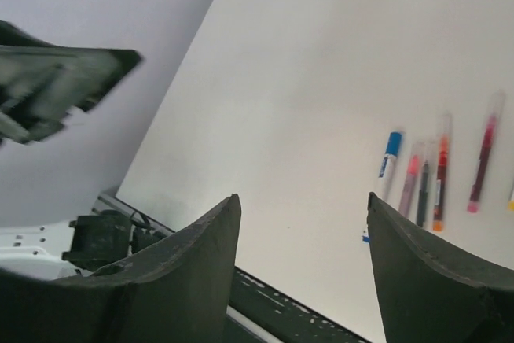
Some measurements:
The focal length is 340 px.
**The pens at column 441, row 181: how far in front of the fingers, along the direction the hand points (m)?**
around 0.148 m

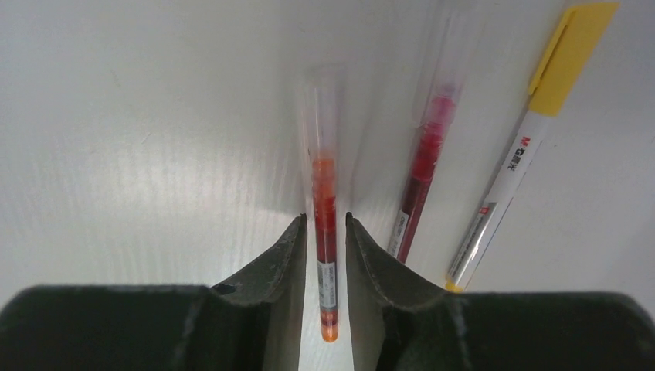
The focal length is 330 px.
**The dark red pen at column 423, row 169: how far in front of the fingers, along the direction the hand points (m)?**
around 0.015 m

